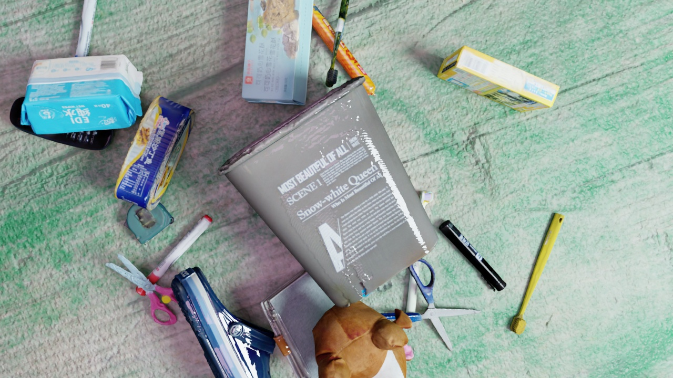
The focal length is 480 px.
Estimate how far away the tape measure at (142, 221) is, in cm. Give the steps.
Edges: (130, 230), (163, 205)
True size parallel to the image plane ≈ 5.7 cm
Apparent size = √((163 - 130)² + (230 - 205)²) = 41 px
Distance from the camera = focal length × true size / apparent size = 480 × 5.7 / 41 = 66.7 cm
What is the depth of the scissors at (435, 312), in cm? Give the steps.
Edges: (419, 259), (476, 313)
True size parallel to the image plane ≈ 11.3 cm
Apparent size = √((476 - 419)² + (313 - 259)²) = 79 px
Distance from the camera = focal length × true size / apparent size = 480 × 11.3 / 79 = 68.7 cm
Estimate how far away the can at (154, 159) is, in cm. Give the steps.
Edges: (176, 102), (133, 203)
True size parallel to the image plane ≈ 14.5 cm
Apparent size = √((176 - 133)² + (203 - 102)²) = 110 px
Distance from the camera = focal length × true size / apparent size = 480 × 14.5 / 110 = 63.3 cm
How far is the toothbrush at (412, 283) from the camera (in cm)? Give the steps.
Edges: (427, 190), (411, 312)
True size parallel to the image plane ≈ 17.8 cm
Apparent size = √((427 - 411)² + (312 - 190)²) = 123 px
Distance from the camera = focal length × true size / apparent size = 480 × 17.8 / 123 = 69.5 cm
